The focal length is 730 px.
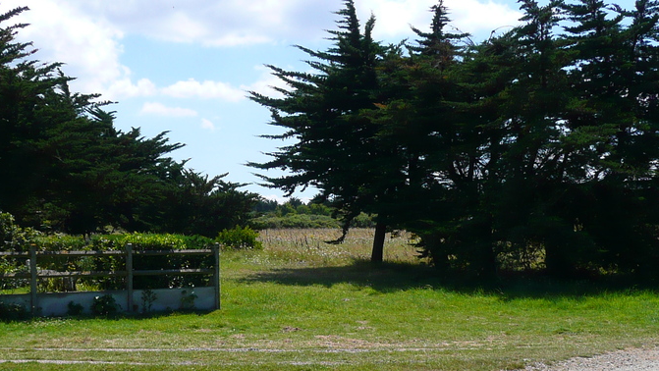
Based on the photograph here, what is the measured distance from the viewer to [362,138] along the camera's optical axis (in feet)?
97.3

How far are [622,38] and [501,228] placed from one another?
6847 millimetres

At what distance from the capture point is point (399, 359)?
9.44 meters

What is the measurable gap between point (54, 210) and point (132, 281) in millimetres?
21156

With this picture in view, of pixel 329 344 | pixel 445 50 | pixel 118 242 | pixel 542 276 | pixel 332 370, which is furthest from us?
pixel 445 50

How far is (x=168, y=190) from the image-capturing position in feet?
132

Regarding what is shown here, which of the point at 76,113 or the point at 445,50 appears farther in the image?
the point at 76,113

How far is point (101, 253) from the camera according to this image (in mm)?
13454

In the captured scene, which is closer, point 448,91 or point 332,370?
point 332,370

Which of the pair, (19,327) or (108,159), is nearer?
(19,327)

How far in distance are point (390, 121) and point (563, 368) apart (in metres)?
17.8

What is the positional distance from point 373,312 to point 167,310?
416cm

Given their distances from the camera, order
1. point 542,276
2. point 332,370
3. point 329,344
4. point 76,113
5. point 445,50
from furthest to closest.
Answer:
point 76,113
point 445,50
point 542,276
point 329,344
point 332,370

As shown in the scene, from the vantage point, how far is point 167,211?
40778 mm

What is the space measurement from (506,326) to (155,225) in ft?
96.8

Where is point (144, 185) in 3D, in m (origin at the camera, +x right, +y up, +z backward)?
(-9.44, 0.02, -36.82)

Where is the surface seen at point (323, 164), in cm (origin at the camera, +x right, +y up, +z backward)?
(-26, 83, -2978)

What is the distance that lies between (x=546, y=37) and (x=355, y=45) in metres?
10.4

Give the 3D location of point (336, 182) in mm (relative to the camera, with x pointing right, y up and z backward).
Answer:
(247, 113, -28633)

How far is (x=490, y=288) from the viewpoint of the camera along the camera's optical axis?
20.8 meters

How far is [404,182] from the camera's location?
2749 centimetres

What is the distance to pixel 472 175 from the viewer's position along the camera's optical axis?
2609cm

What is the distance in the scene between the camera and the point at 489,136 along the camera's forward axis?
25.0 metres
